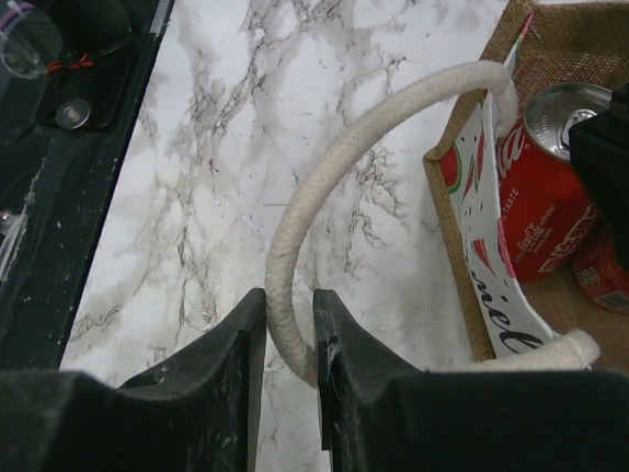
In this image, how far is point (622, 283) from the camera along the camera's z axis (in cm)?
23.2

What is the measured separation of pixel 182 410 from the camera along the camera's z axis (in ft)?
0.149

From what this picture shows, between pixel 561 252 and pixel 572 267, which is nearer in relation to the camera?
pixel 561 252

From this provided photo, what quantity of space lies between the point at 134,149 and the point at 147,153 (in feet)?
0.041

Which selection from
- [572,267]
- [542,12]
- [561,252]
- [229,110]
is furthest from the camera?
[229,110]

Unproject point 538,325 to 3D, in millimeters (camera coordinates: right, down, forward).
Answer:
(90, 36, 172)

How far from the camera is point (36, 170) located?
351 millimetres

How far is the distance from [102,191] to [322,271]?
0.623 ft

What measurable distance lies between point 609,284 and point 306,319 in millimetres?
183

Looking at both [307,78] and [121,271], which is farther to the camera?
[307,78]

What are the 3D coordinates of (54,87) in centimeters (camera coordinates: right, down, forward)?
(-23.0, -13.2, 37.7)

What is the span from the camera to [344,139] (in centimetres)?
14.6

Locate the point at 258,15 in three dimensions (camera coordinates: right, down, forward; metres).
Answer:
(-0.052, -0.203, 0.398)

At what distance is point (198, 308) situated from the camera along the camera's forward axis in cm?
30.4

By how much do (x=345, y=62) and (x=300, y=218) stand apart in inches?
10.76

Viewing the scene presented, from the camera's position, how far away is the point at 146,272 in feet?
1.037

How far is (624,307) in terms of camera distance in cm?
25.0

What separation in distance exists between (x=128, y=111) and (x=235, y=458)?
0.358m

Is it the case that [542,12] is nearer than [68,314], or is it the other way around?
[542,12]

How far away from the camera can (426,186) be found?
32.6cm

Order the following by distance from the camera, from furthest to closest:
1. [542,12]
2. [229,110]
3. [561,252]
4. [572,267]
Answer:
[229,110]
[572,267]
[561,252]
[542,12]

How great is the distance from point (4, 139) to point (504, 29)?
388mm

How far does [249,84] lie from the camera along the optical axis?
370mm
